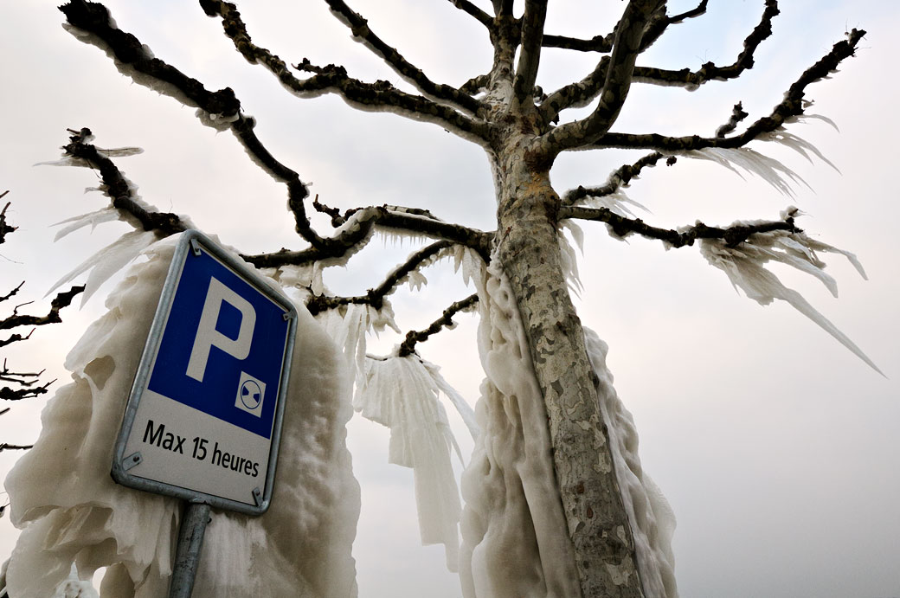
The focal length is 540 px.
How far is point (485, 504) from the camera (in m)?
1.803
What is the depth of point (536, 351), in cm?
185.9
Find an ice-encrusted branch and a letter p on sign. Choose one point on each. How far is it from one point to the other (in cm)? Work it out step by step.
Ice-encrusted branch: at (755, 129), depth ≈ 259.7 cm
Letter p on sign: at (215, 335), depth ≈ 153.3 cm
Difference in the image plane ≈ 233.4 cm
Depth difference = 259.7 - 153.3 = 106.4 cm
Total distance = √(difference in the image plane² + depth difference²) = √(233.4² + 106.4²) = 256.5 cm
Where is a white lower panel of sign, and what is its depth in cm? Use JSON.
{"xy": [196, 450], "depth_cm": 135.2}
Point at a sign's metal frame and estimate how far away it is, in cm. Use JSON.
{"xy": [147, 364], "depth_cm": 129.0}
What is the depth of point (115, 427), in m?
1.259
